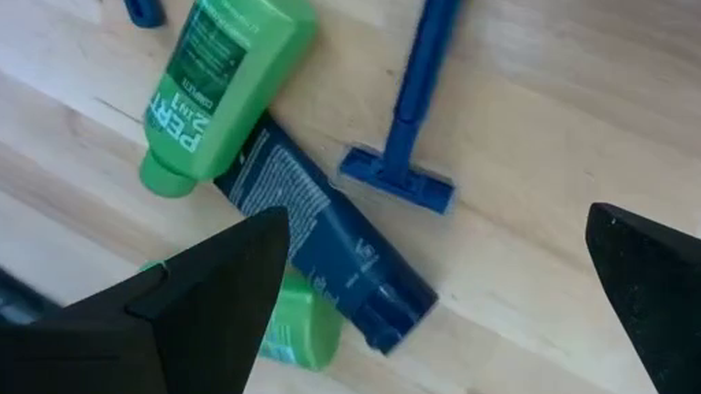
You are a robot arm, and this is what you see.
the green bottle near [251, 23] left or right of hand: Left
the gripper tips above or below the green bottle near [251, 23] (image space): Below
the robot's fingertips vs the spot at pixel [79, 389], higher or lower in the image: Higher
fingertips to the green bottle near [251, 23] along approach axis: 4.3 centimeters
